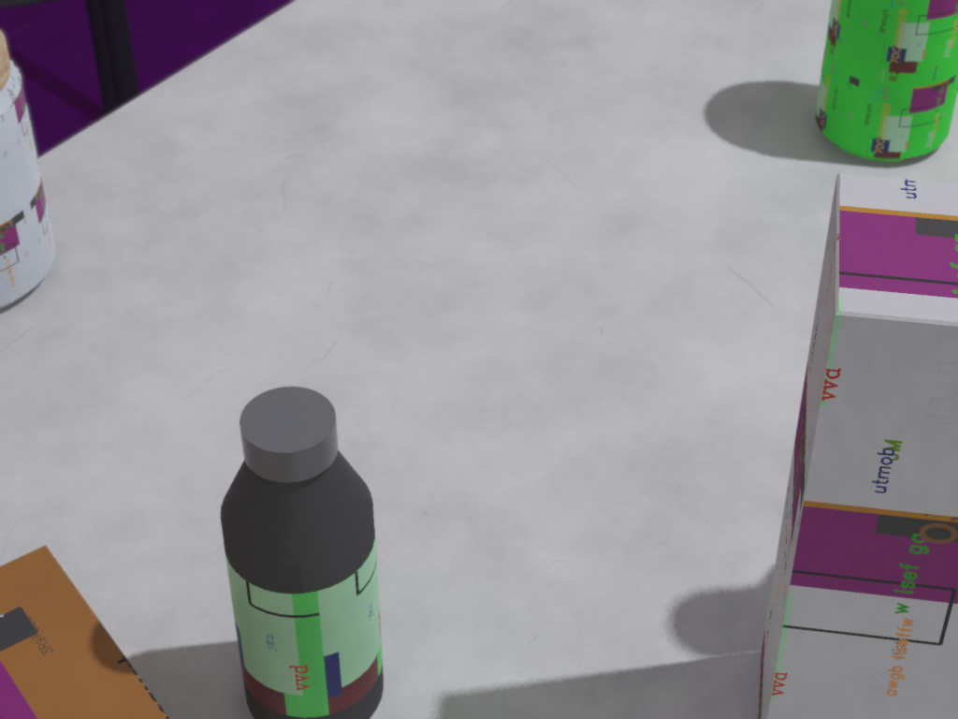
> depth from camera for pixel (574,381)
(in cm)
77.3 centimetres
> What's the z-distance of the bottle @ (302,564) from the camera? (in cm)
57.1 centimetres
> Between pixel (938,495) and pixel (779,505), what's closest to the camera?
pixel (938,495)
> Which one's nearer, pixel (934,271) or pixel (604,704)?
pixel (934,271)
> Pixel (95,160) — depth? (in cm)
89.5 centimetres
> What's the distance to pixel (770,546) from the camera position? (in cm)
70.2 centimetres
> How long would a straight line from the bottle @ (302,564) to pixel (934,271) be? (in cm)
21.7 centimetres
